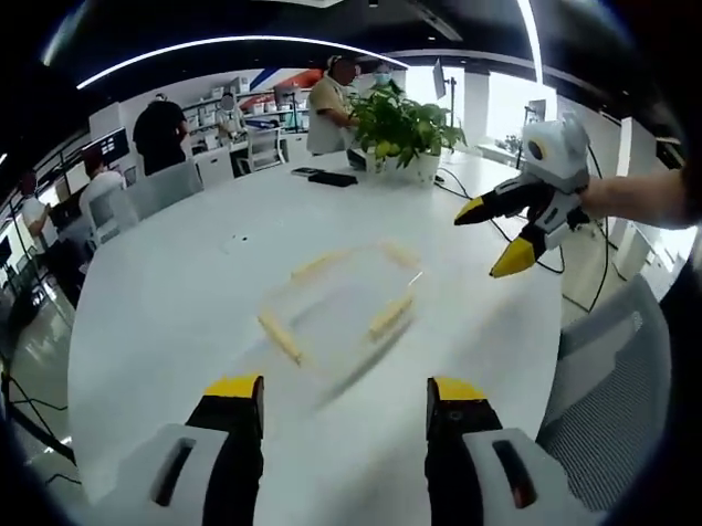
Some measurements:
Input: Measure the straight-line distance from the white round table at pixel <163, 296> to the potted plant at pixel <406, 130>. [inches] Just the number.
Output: 30.2
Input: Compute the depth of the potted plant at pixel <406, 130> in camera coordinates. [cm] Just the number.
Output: 63.9
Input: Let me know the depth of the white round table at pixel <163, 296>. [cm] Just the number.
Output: 31.8
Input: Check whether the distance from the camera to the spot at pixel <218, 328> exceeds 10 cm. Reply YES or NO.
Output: YES.
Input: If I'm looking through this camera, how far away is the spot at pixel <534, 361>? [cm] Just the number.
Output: 21.8
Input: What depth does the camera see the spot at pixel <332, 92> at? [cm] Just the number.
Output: 125.2
